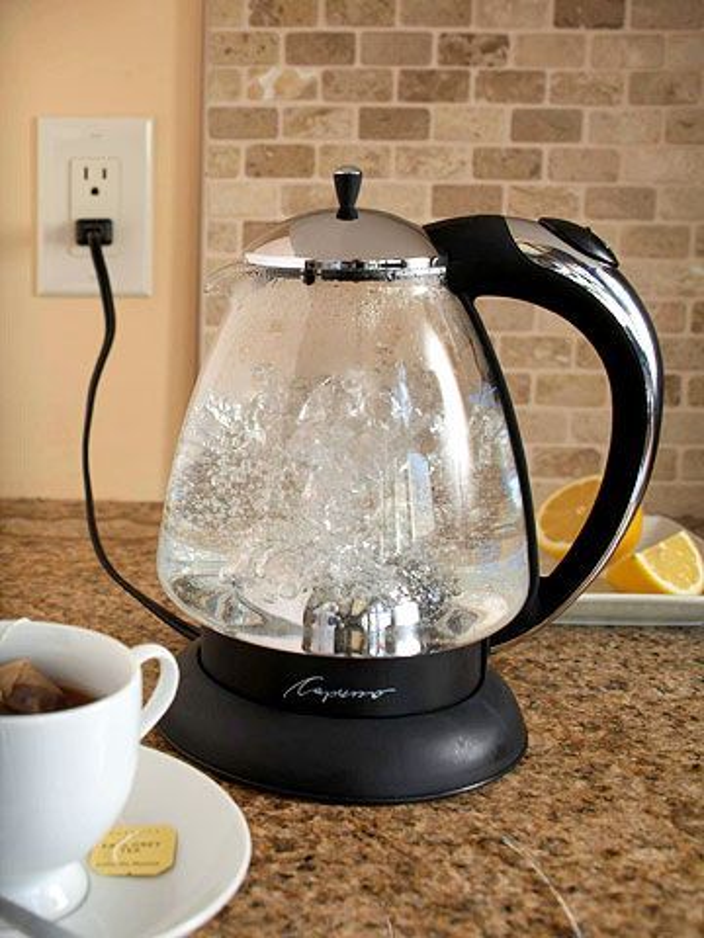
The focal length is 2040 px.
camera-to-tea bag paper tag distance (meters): 0.767
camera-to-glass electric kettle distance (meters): 0.838
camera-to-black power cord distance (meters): 1.236
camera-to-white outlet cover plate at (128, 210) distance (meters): 1.252
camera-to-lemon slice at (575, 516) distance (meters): 1.099
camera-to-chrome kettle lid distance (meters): 0.830
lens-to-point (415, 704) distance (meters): 0.836
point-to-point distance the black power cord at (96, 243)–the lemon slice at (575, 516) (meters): 0.348
